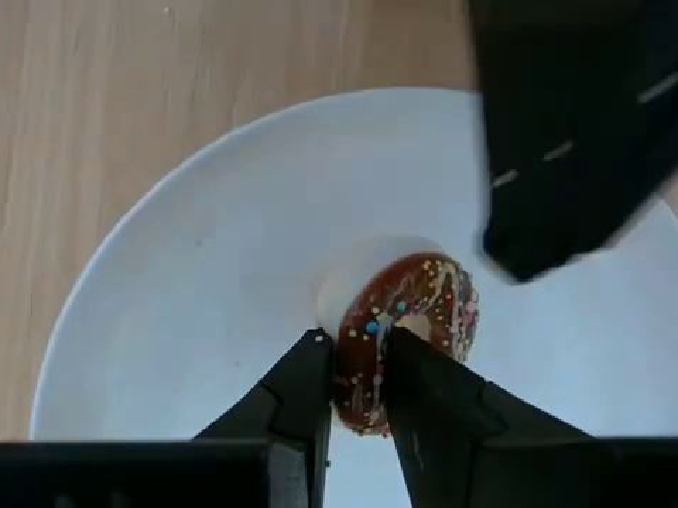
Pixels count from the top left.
From the lens, the small sprinkled brown donut seen at 411,288 is about one hundred five millimetres away.
The white plate seen at 180,282 appears at a camera distance of one hundred twenty-one millimetres.
From the viewpoint of this photo, pixel 82,412 is one hundred thirteen millimetres away.
Of pixel 149,377 and pixel 464,72, the one sitting further away is pixel 464,72.
The camera is separated from pixel 109,278 by one hundred thirteen millimetres.
From the viewpoint of this photo, pixel 356,45 is one hundred thirty-six millimetres away.
Seen from the camera, pixel 406,195 lies at a depth of one hundred thirty-three millimetres.
The distance between the lens and pixel 444,106 is one hundred twenty-six millimetres.
